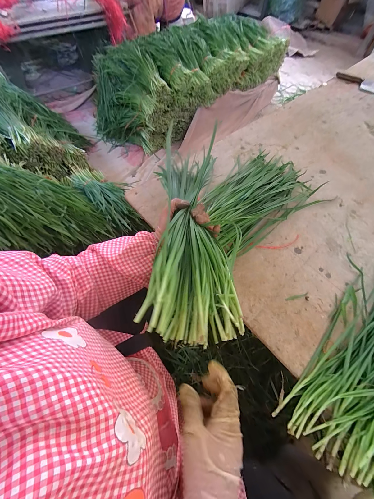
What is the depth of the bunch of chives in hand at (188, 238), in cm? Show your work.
Opposite edges: (214, 129), (179, 343)
Real span ≈ 38.1 cm
Apparent span = √((214 − 179)² + (343 − 129)²) = 217 px
Focal length ≈ 200 px
Depth = focal length × real span ÷ apparent span = 200 × 38.1 ÷ 217 = 35.1 cm
